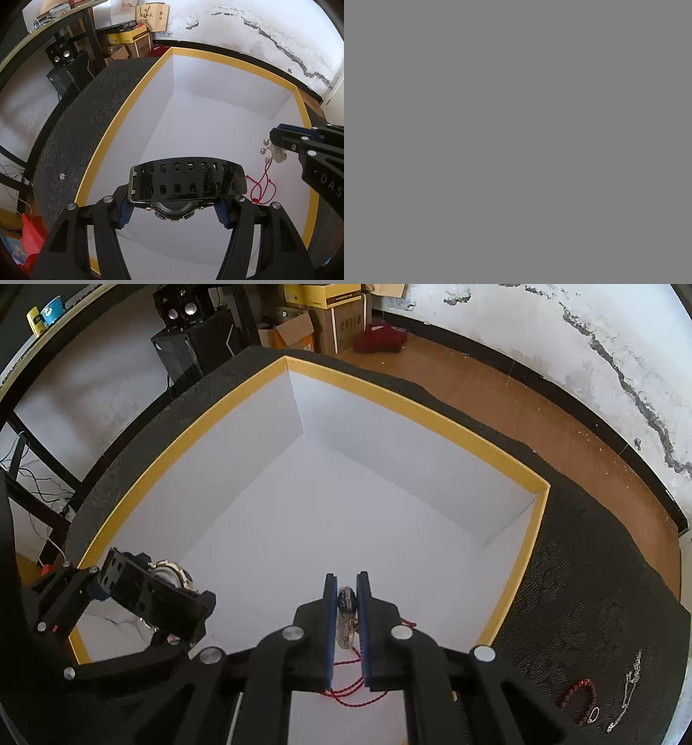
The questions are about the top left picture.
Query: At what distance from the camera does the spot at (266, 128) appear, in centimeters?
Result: Approx. 22.4 centimeters
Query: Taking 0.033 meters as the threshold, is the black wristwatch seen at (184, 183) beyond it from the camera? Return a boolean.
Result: True
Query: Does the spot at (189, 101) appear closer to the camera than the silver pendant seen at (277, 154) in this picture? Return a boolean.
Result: False
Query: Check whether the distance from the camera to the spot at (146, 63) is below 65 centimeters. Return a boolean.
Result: True
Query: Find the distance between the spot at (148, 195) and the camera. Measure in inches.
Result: Approx. 2.6 inches
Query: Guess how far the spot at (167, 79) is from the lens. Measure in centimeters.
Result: Approx. 21.4 centimeters
